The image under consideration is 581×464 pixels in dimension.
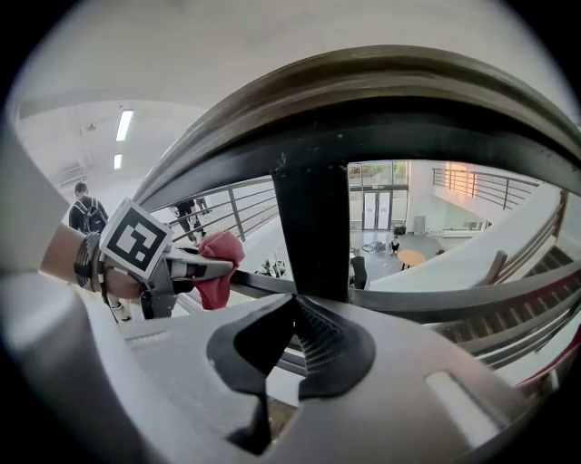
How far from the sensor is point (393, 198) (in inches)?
254.95

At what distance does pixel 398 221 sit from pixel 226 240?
896.2cm

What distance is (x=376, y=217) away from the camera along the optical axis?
7.209 meters

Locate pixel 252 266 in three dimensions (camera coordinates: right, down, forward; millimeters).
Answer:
(-616, 554, 1928)

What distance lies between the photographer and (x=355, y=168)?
661.4cm

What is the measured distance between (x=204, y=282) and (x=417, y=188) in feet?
28.758

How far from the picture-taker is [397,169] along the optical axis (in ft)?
19.173

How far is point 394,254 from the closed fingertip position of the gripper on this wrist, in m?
6.859

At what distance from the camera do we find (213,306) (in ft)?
0.633

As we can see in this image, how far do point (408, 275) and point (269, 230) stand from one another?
2258mm

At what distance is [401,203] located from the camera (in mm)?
6370

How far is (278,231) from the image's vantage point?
8.276 ft

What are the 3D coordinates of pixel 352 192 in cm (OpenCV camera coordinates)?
(323.0, -205.9, 715.4)

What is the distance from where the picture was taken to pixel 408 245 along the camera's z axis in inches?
221.64

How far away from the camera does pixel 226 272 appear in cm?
21.7

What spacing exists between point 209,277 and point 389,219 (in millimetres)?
8806

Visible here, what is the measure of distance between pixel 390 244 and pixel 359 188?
338.4 centimetres

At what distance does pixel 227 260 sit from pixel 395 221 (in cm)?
890.6

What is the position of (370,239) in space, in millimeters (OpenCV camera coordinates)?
(4017, 545, 6670)
